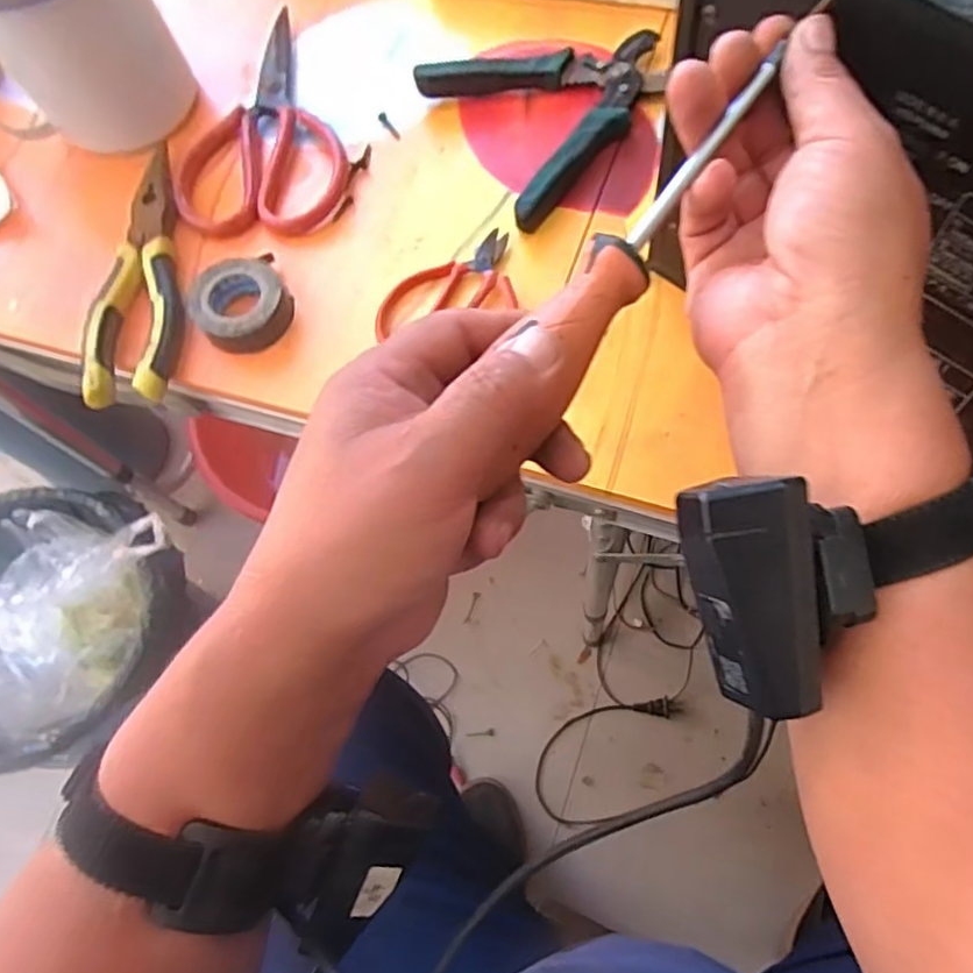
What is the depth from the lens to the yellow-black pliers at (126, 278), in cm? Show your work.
Opposite edges: (166, 145), (137, 395)
Actual size across the line of sight ~ 15.3 cm
Size in pixels = sqrt((166 - 137)**2 + (395 - 145)**2) = 252 px
Focal length ~ 690 px
Distance = focal length * actual size / size in pixels = 690 * 15.3 / 252 = 41.9 cm
